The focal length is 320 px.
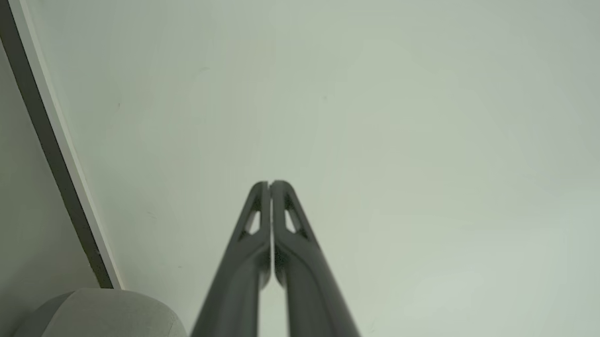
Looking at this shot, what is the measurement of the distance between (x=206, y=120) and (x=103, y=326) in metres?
0.44

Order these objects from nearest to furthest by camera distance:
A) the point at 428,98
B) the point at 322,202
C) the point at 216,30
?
the point at 216,30
the point at 428,98
the point at 322,202

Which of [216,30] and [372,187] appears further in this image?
[372,187]

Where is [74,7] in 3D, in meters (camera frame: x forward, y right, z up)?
(0.511, -0.392, 0.282)

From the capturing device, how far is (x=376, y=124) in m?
0.68

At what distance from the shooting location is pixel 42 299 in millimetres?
646

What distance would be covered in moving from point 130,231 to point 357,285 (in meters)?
0.63

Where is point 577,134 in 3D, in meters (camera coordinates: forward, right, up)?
(0.712, 0.572, 0.072)

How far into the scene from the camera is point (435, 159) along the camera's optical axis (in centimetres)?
72.8

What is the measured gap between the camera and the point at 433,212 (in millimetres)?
805

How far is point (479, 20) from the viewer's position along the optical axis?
584mm

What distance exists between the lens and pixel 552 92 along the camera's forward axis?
66.1 cm

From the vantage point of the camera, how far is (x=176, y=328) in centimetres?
63.8

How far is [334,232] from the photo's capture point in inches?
32.26

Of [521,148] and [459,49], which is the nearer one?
[459,49]

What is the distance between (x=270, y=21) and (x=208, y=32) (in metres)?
0.11

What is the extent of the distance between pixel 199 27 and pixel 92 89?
251 millimetres

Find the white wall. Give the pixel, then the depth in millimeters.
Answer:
(435, 111), 669 millimeters
